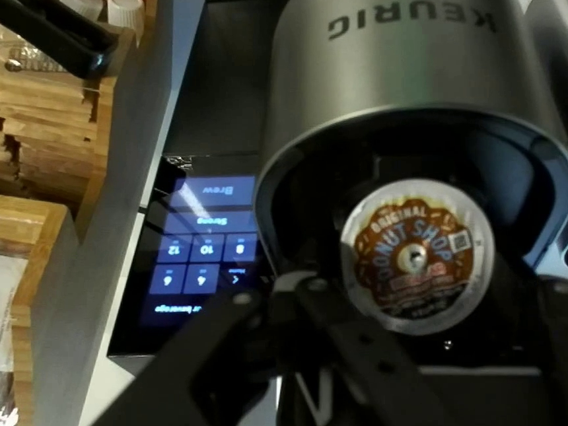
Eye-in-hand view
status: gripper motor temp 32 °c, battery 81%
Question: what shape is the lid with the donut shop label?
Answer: it's round.

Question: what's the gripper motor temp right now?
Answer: the gripper motor is at 32 °c.

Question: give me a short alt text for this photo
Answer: open keurig with a used donut shop pod

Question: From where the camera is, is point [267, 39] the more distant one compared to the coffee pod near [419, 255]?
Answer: Yes

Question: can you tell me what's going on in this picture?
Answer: a camera on a gripper looks down at an open keurig coffee maker with a pod inside and a lit touchscreen beside it.

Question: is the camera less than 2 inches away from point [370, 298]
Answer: No

